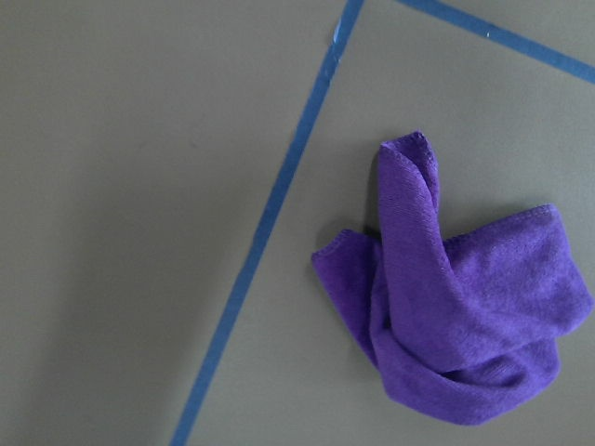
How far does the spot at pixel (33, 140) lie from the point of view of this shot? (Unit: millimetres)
~273 millimetres
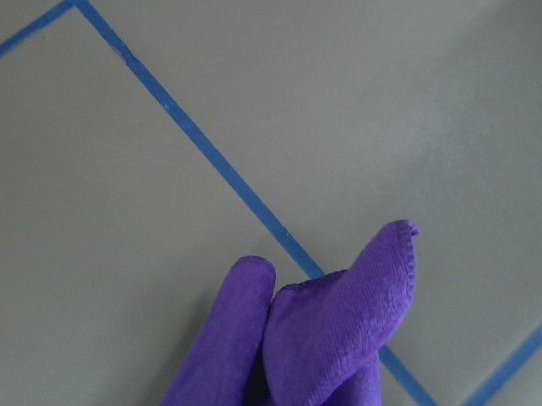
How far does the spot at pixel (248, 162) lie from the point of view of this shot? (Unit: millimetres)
~333 millimetres
